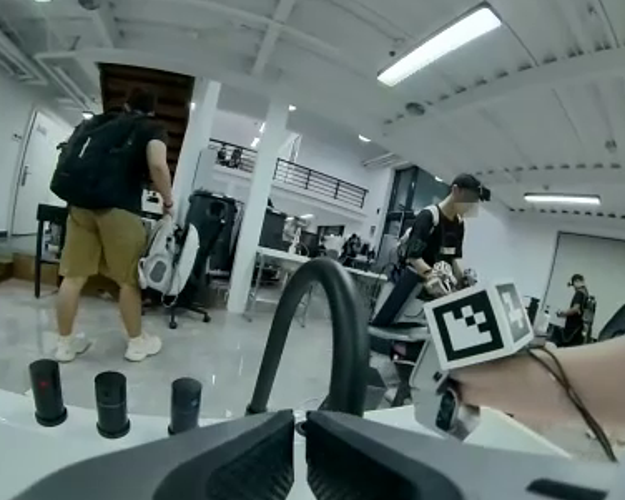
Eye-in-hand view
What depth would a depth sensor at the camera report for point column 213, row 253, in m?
3.00
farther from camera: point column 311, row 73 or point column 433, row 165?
point column 433, row 165
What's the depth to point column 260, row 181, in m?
2.82
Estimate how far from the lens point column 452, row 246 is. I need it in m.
1.56
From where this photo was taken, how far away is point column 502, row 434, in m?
0.44
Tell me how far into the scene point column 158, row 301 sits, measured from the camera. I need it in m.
2.34
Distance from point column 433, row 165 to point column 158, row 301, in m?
4.37
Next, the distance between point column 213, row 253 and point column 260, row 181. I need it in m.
1.05
